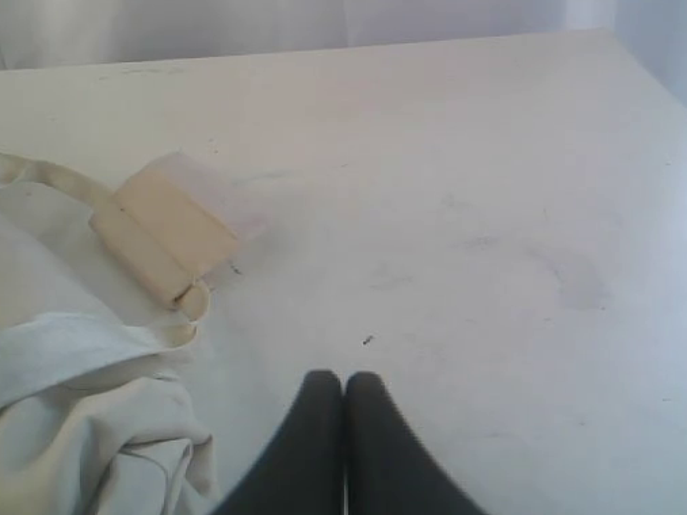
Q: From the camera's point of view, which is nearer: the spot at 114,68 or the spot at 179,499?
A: spot at 179,499
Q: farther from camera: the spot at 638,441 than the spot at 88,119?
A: No
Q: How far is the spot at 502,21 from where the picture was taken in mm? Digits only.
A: 709
